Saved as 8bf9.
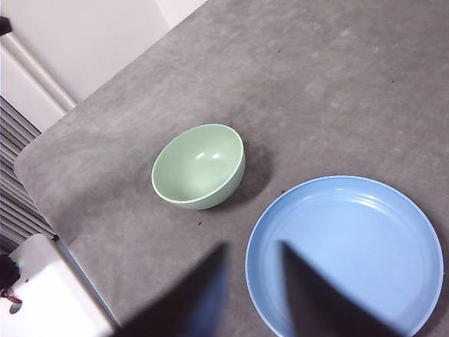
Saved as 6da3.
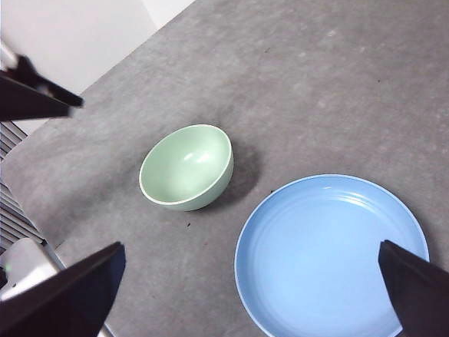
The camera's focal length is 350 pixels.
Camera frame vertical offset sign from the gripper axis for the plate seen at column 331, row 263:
Down.
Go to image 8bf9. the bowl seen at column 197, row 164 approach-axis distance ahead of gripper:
0.391 m.
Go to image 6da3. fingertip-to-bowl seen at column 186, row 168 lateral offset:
Left by 0.100 m.
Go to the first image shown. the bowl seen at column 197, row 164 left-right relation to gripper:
Left.
